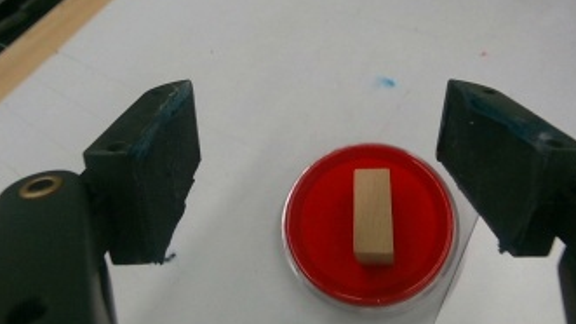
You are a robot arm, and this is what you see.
If a lid made to fit the round red ink dish near (364, 288) were put over the wooden block near (371, 182), would it be too small?
a: yes
b: no
=> b
Which one could be packed into the other's tight-fitting case, the round red ink dish near (364, 288) or the wooden block near (371, 182)?
a: the round red ink dish
b: the wooden block
=> b
